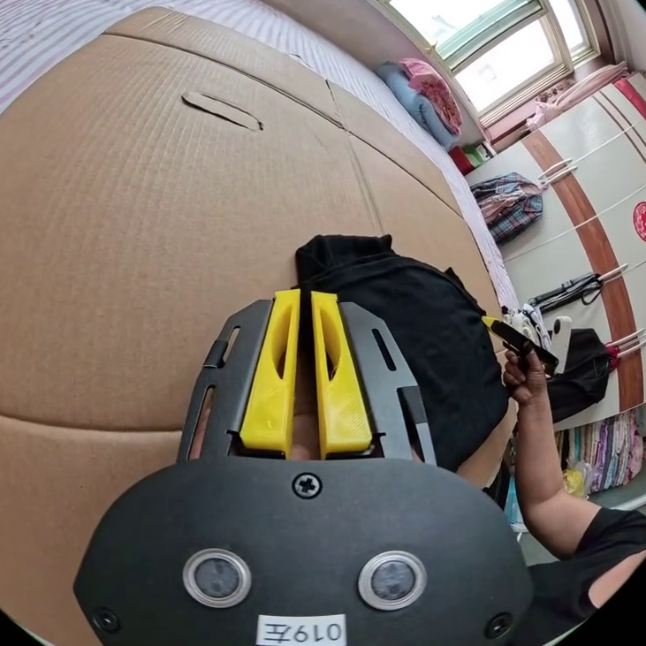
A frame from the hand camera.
Identify whichever of the spot at pixel (331, 133) and the spot at pixel (411, 197) lies farther from the camera. Tell me briefly.
The spot at pixel (411, 197), by depth.
I want to know how far the spot at pixel (346, 247) is from the camera. A rough figure will do. Tell me briefly.
About 16in from the camera.
I'd like the distance from the camera to the spot at pixel (156, 99). A rough figure will do. Tell me briefly.
9in from the camera.
Do you think the spot at pixel (474, 105) or the spot at pixel (150, 262) is closer to the camera? Answer in a sentence.
The spot at pixel (150, 262) is nearer the lens.
Determine the distance from the spot at pixel (156, 99) to the spot at pixel (331, 133). A rough figure will do. Answer in a sentence.
I'd say 18in.
Estimate how far from the lens the spot at pixel (520, 277) is. A rough figure will do. Answer in a sentence.
That's 108in.
